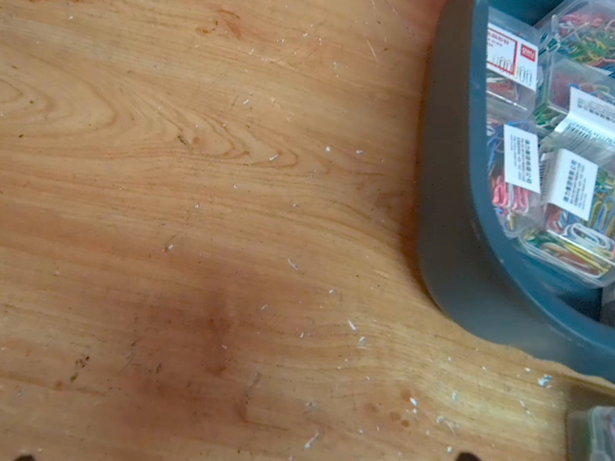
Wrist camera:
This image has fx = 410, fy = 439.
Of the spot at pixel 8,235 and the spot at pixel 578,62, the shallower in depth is the spot at pixel 8,235.
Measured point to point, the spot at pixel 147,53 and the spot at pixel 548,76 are 0.236 m apart.
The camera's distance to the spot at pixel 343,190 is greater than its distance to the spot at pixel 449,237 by 0.047 m.
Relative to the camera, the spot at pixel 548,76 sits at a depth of 0.271 m.
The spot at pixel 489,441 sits 0.200 m from the camera.
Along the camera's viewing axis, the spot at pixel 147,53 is 0.225 m out.
